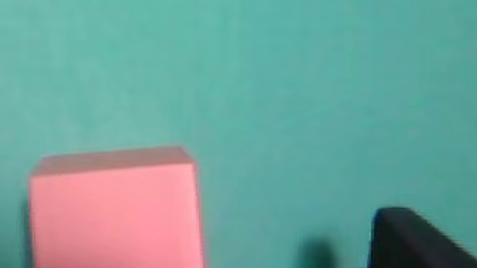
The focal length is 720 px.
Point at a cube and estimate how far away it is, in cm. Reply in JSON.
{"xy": [119, 251], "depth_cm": 12.5}
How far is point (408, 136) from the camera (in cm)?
16.0
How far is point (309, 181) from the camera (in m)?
0.16
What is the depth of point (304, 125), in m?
0.16
